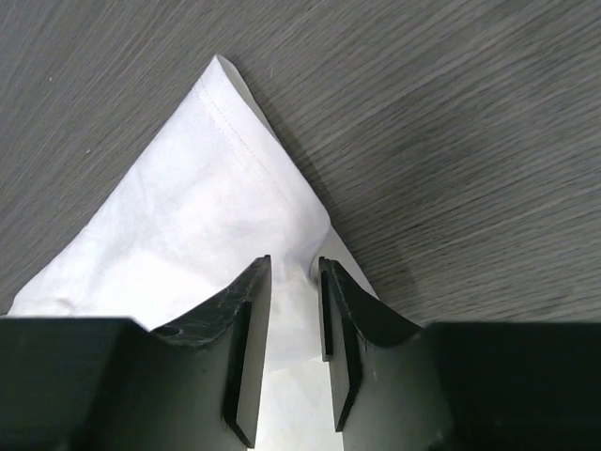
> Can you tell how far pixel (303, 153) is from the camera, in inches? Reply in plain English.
Pixel (303, 153) sits 7.1 inches from the camera.
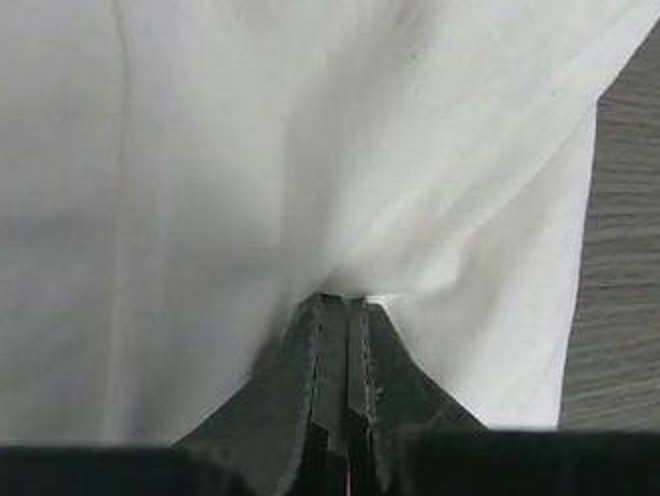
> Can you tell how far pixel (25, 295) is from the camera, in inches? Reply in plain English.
Pixel (25, 295) sits 4.8 inches from the camera.
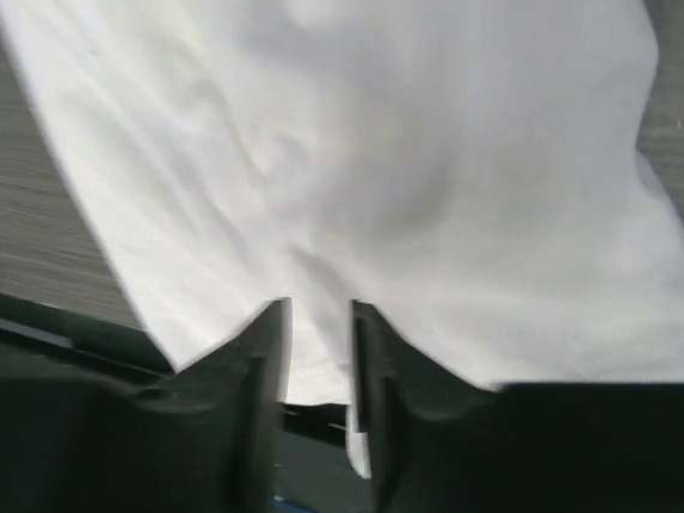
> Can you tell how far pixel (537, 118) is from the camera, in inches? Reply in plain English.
Pixel (537, 118) sits 5.8 inches from the camera.
